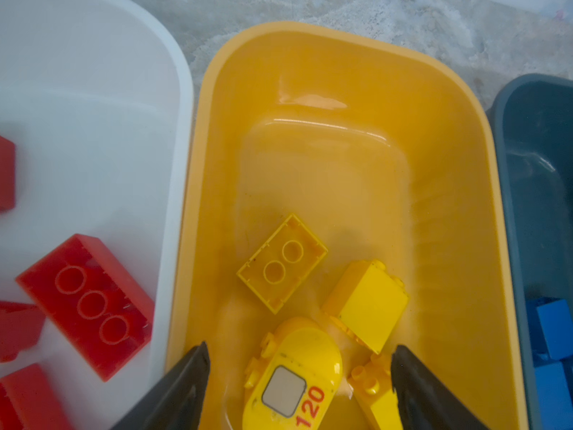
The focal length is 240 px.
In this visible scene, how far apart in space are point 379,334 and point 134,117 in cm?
20.2

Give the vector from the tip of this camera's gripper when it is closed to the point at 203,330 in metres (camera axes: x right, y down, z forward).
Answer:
(-0.045, 0.001, 0.028)

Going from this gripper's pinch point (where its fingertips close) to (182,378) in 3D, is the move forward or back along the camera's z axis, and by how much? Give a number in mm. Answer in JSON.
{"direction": "back", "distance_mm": 17}

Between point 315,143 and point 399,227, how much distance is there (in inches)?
3.54

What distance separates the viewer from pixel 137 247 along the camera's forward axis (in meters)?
0.156

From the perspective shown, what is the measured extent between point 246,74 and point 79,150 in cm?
11.5

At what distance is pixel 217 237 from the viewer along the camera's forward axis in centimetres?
14.5

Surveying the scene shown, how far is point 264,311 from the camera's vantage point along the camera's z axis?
16.2 centimetres

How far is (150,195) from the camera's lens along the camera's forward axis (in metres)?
0.161

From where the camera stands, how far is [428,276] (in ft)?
0.551

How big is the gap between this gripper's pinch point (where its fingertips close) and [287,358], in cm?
3.9

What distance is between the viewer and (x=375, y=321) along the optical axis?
139 millimetres

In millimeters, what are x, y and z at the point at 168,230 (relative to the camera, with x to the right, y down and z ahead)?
(-47, 6, 100)

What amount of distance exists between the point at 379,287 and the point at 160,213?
0.144 metres

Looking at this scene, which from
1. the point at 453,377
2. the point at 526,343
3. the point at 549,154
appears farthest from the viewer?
the point at 549,154

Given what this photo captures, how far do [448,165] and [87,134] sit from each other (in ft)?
0.775

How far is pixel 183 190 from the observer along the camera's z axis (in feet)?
0.338

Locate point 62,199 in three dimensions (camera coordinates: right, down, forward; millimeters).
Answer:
(-135, -9, 154)

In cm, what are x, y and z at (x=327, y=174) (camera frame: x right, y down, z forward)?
(3.2, -2.9, 18.5)

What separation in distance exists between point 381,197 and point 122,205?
18.1 centimetres

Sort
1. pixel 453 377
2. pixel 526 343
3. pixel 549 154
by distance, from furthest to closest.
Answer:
pixel 549 154, pixel 453 377, pixel 526 343

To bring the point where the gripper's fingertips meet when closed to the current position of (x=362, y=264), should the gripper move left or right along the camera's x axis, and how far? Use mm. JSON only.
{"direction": "right", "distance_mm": 45}

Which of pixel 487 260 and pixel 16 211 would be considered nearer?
pixel 487 260

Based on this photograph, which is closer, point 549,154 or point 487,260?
point 487,260

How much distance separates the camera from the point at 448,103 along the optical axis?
0.147 m

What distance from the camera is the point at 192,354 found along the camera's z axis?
87 millimetres
